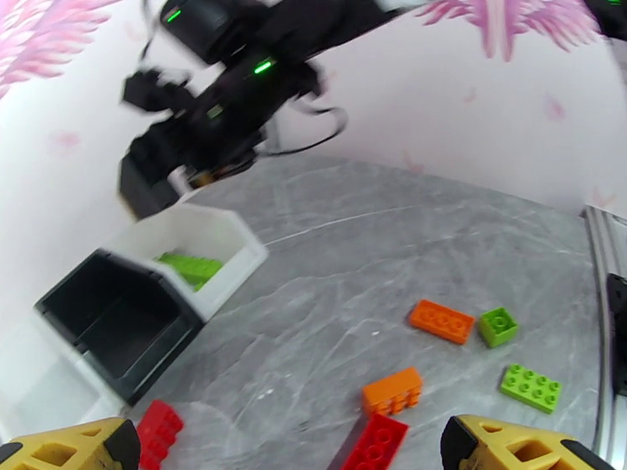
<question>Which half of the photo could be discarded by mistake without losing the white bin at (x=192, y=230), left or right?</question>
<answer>right</answer>
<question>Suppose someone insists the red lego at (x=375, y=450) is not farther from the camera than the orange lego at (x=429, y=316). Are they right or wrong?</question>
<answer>right</answer>
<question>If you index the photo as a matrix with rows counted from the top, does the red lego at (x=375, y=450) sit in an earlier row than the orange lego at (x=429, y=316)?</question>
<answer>no</answer>
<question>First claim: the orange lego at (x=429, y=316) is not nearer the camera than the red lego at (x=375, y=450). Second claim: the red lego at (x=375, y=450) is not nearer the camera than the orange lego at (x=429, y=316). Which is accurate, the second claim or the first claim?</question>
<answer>the first claim</answer>
